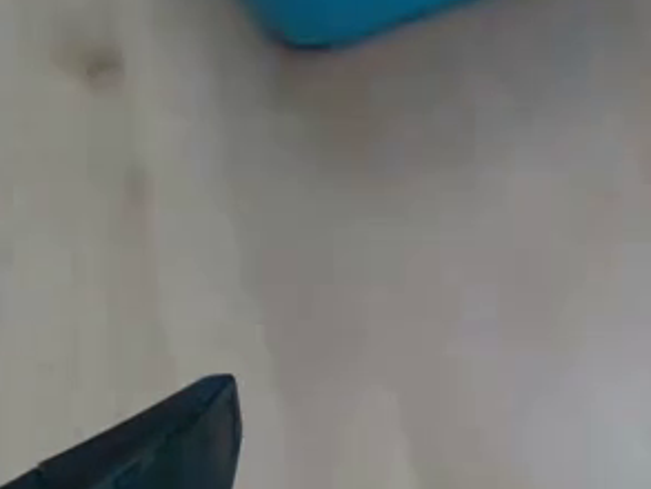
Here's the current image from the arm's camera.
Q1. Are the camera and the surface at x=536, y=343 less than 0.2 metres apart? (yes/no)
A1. no

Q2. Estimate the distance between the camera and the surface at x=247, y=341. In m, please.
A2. I'd estimate 0.336 metres.

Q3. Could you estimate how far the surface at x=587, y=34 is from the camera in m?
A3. Approximately 0.357 metres.

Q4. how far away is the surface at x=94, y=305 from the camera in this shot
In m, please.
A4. 0.368 metres.

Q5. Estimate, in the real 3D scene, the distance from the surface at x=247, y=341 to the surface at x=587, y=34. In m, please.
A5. About 0.227 metres.

